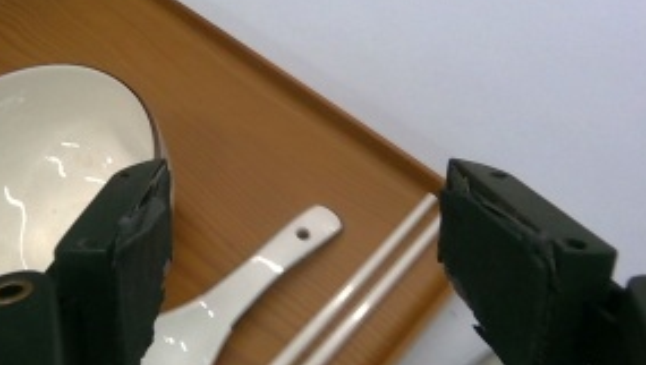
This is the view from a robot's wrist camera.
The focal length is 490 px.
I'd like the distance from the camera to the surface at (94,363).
0.069 metres
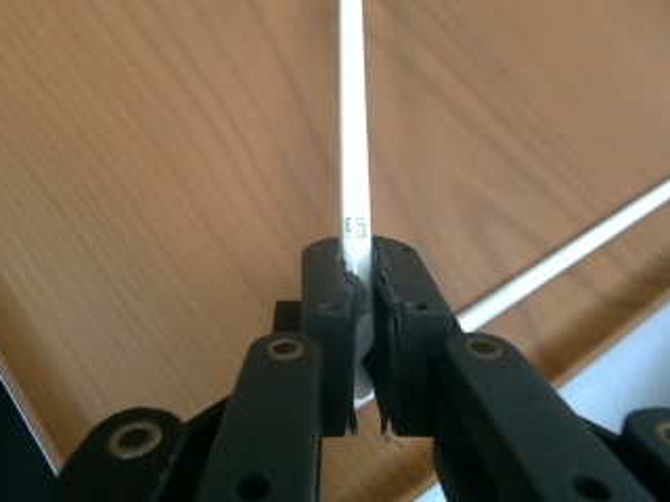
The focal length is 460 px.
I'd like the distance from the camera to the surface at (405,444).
0.134 metres
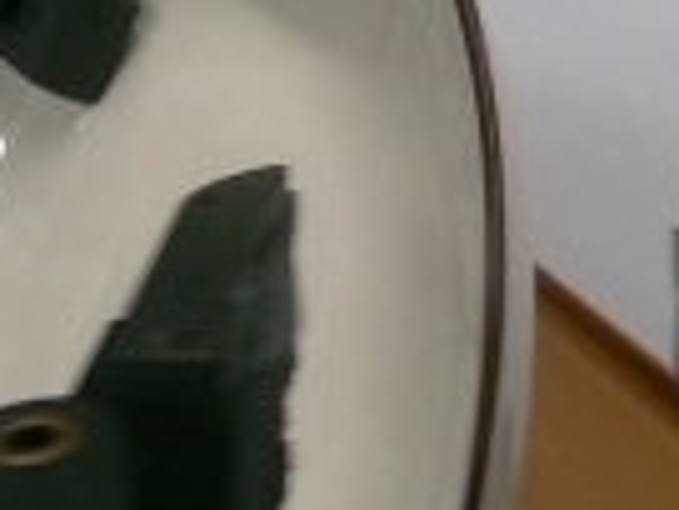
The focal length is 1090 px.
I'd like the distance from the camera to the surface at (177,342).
0.074 metres
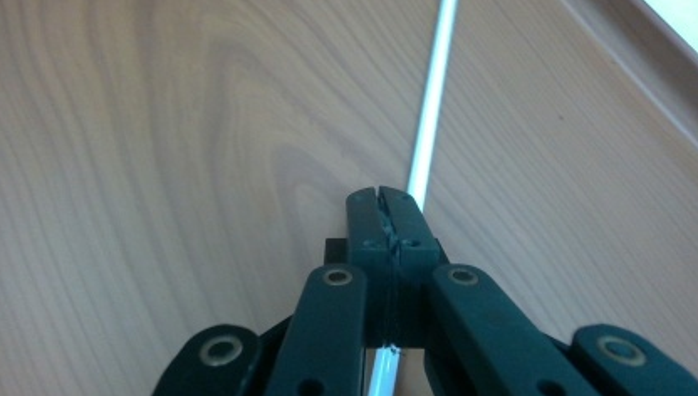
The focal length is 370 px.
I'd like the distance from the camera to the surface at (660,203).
0.113 metres
